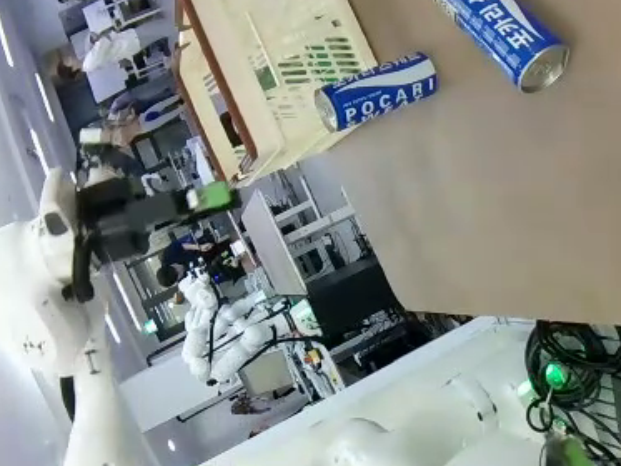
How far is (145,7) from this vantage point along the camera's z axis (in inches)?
234.38

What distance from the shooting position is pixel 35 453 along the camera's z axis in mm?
3297

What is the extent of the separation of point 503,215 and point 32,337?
546mm

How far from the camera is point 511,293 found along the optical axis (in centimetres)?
68.1

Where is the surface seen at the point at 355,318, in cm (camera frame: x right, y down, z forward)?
(23.1, 44.6, 312.7)

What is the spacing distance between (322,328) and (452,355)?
1.194m

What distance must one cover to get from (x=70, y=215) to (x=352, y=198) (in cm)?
58.6

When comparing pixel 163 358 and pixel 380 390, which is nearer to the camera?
pixel 380 390

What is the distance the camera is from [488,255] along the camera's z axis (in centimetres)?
69.8

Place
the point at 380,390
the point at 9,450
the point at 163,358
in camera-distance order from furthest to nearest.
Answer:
the point at 163,358 → the point at 9,450 → the point at 380,390

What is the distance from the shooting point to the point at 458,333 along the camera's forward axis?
79.74 inches

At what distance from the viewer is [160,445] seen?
18.868 feet

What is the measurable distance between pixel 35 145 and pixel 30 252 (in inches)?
242.76

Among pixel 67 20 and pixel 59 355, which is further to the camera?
pixel 67 20

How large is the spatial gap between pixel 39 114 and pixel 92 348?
625.1 centimetres

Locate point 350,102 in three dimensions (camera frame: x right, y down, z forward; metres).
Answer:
(0.038, -0.133, 0.606)

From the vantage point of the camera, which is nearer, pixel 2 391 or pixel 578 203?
pixel 578 203

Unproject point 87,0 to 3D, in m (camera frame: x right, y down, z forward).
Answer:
(-2.481, -2.551, 6.027)

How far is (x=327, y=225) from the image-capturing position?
3.476 m

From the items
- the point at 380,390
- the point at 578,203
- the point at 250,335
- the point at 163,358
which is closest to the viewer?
the point at 578,203

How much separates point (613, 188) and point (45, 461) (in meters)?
3.777

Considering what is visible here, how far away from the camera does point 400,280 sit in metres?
1.031

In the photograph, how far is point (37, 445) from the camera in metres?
3.407
